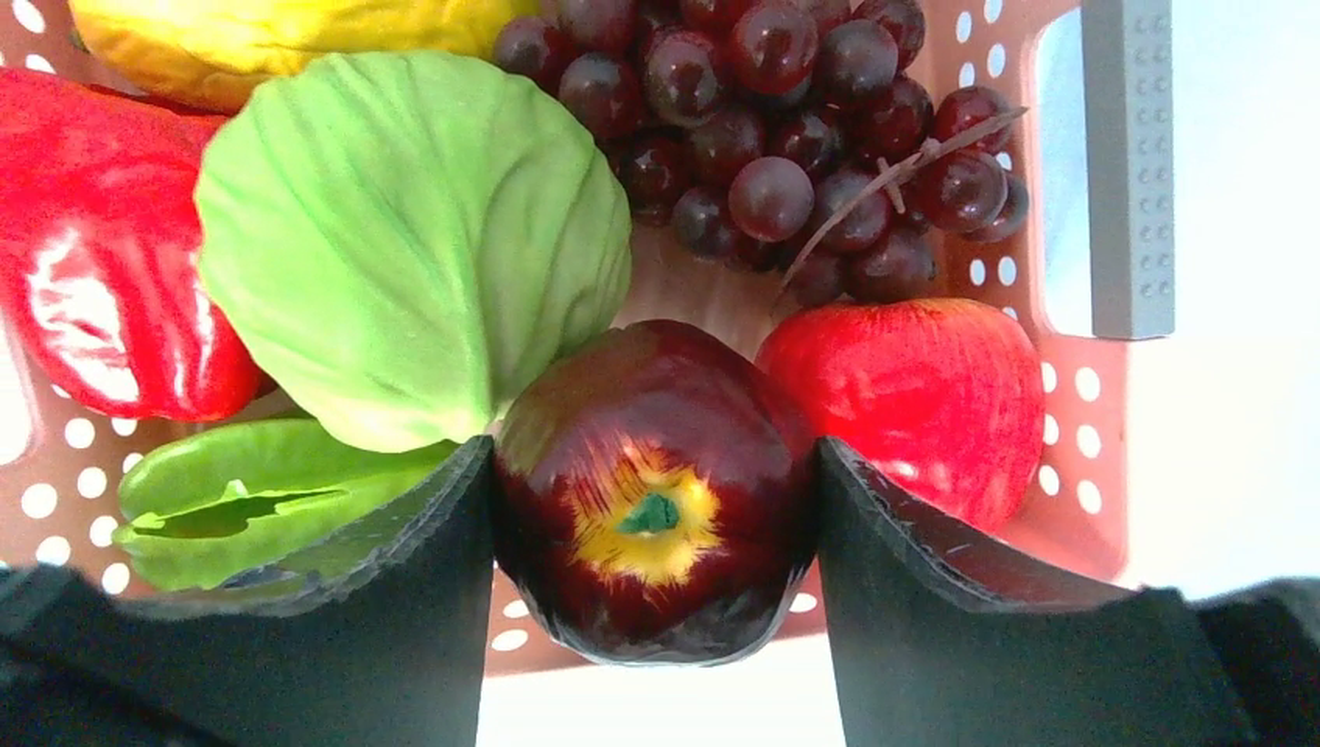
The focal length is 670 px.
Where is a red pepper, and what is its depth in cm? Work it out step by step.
Pixel: (125, 333)
Edges: (129, 97), (129, 417)
Apparent size = 417 - 97 = 320 px
True size ~ 8.1 cm
Depth = focal length * true size / apparent size = 670 * 8.1 / 320 = 17.0 cm
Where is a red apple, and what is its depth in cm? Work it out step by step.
Pixel: (909, 374)
Edges: (807, 310), (1040, 455)
Apparent size = sqrt((1040 - 807)**2 + (455 - 310)**2) = 274 px
True size ~ 6.8 cm
Depth = focal length * true size / apparent size = 670 * 6.8 / 274 = 16.6 cm
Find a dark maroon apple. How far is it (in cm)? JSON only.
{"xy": [657, 506], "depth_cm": 10.8}
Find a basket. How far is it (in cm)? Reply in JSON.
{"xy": [75, 450], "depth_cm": 18.4}
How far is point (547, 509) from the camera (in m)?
0.111
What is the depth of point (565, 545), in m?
0.110
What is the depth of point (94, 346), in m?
0.163
